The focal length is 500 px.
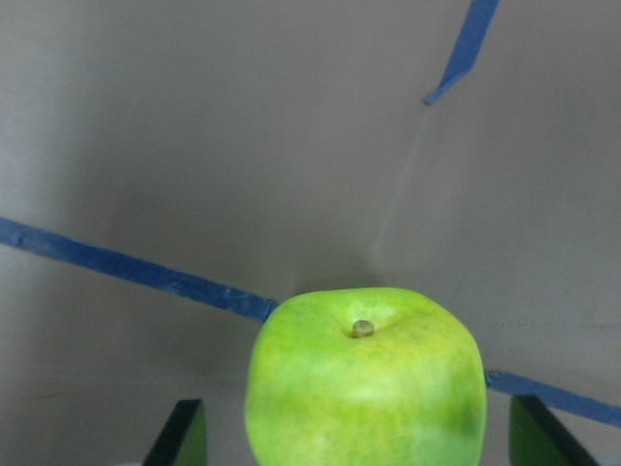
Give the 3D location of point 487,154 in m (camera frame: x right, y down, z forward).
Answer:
(0.071, -0.031, 0.198)

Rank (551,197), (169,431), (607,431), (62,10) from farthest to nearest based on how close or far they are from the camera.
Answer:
(607,431)
(551,197)
(62,10)
(169,431)

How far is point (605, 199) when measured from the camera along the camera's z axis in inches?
8.08

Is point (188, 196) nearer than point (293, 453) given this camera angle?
No

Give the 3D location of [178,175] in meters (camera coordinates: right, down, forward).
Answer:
(-0.051, -0.022, 0.191)

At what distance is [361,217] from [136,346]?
4.12 inches

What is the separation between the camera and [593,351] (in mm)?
219

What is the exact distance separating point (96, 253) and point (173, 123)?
59 millimetres

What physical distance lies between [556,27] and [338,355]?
15.1 centimetres

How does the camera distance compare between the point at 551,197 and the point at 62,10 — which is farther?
the point at 551,197

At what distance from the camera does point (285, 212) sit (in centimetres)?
19.7

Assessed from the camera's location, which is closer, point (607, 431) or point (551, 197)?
point (551, 197)

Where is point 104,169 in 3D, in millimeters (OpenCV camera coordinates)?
(-77, -24, 188)

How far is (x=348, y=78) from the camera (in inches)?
7.40

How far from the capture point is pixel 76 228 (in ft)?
0.63

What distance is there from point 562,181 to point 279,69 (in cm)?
12.3

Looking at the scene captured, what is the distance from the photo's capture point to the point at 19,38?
0.18m

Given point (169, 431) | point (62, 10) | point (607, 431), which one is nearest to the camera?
point (169, 431)

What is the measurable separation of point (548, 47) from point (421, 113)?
5.6 cm

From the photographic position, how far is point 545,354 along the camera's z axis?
0.22 meters

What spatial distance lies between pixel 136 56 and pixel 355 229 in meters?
0.10

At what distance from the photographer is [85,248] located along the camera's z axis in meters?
0.19

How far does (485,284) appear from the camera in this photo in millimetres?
209
